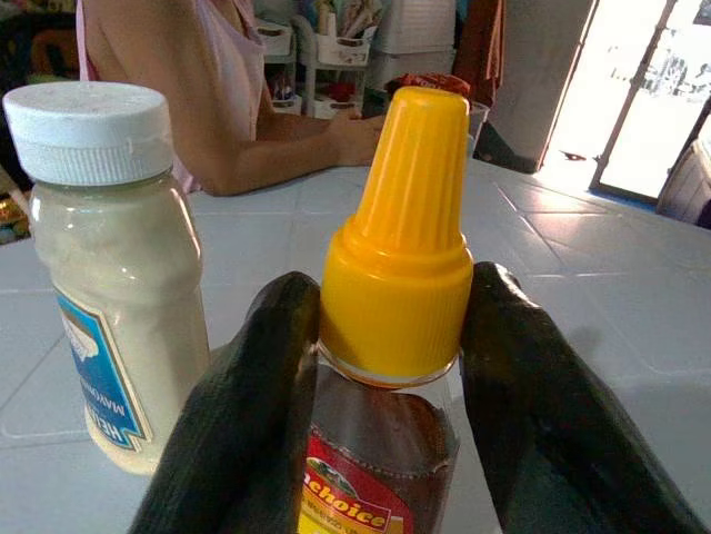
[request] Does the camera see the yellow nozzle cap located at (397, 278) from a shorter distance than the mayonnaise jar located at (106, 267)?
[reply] Yes
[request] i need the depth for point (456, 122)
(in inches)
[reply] 2.7in
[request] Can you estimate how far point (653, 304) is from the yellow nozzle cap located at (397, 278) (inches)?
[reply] 14.1in
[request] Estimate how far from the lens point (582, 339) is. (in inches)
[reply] 11.8in
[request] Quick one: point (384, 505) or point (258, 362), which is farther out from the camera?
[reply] Point (384, 505)
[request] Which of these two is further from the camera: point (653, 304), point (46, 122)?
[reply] Point (653, 304)
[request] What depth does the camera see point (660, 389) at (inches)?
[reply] 10.6in
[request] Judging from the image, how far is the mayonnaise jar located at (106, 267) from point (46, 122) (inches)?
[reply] 1.6in
